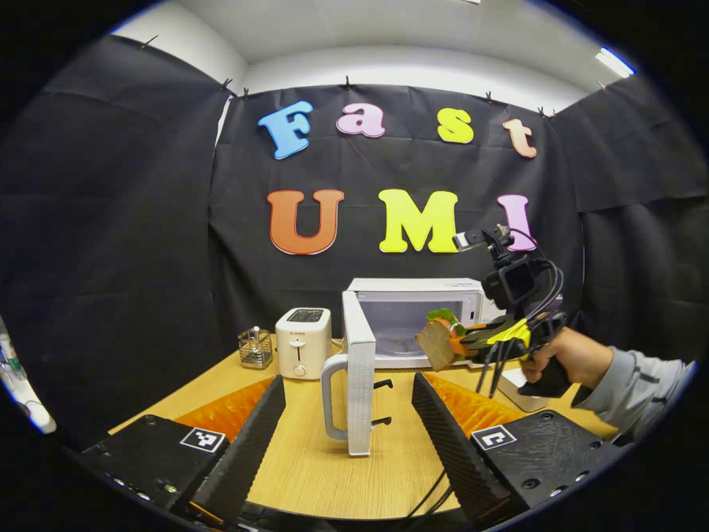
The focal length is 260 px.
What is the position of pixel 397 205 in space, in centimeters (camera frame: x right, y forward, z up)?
(17.5, 98.4, 27.7)

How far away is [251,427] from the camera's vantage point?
0.08 m

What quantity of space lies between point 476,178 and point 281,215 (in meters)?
0.86

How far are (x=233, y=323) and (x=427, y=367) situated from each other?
0.77 m

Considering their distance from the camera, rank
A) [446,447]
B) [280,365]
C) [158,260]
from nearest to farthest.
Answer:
[446,447] < [280,365] < [158,260]

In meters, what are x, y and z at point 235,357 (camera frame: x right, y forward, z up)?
(-0.338, 0.616, -0.292)

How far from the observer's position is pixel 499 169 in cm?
93.2

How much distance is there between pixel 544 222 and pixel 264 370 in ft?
4.21

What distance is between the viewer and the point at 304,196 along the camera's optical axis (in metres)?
0.97

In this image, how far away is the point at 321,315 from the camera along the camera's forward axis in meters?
0.63

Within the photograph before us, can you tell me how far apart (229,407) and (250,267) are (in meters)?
0.90

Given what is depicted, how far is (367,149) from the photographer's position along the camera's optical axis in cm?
97.3

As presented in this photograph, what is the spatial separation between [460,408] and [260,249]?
952 mm

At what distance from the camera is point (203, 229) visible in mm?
848

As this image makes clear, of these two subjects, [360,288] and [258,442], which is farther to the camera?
[360,288]

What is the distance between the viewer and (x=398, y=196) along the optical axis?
0.98 m

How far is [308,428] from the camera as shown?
34.5 cm

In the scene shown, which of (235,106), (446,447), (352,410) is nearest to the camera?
(446,447)

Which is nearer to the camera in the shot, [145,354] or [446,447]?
[446,447]

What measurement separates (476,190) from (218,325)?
4.204 ft

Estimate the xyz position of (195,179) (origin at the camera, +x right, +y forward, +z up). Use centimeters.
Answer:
(-61.7, 78.9, 38.6)

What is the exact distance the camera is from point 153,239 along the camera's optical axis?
64.8 centimetres

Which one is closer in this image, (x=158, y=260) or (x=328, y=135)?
(x=158, y=260)
